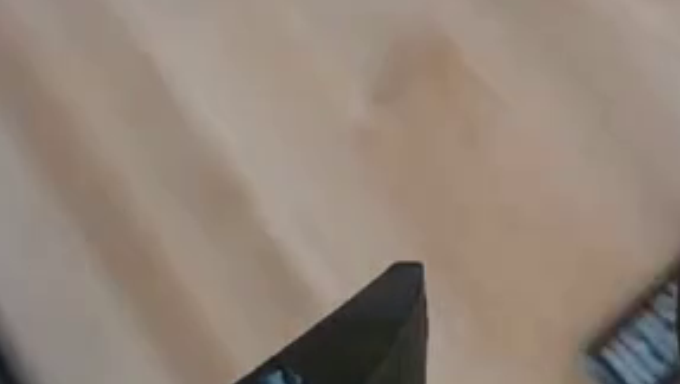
Can you tell how far point x=292, y=197 is from the camera?
A: 55.3 centimetres
B: 6.2 centimetres
C: 26.6 centimetres
D: 12.8 centimetres
C
How far away from the viewer does point x=565, y=60 sit?
A: 14.2 centimetres
B: 9.8 centimetres
C: 20.8 centimetres
C
What's the distance from my viewpoint to point x=176, y=157?
A: 29.7 centimetres
B: 57.7 centimetres
A
From where the camera is, is point x=216, y=207 the more distant one compared to point x=413, y=105?
A: No
B: Yes
B
At what distance from the camera does point x=93, y=233 appear?
A: 68.5 centimetres
B: 32.5 centimetres
B
